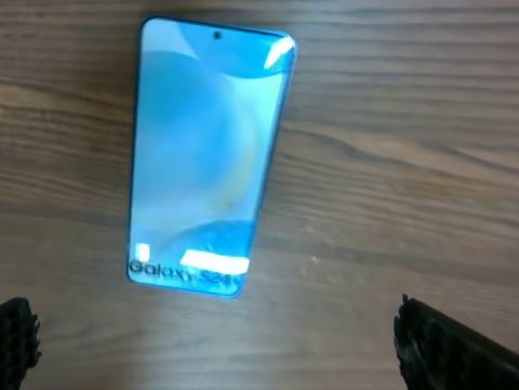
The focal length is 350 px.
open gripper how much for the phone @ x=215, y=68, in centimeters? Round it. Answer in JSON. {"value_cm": 7}
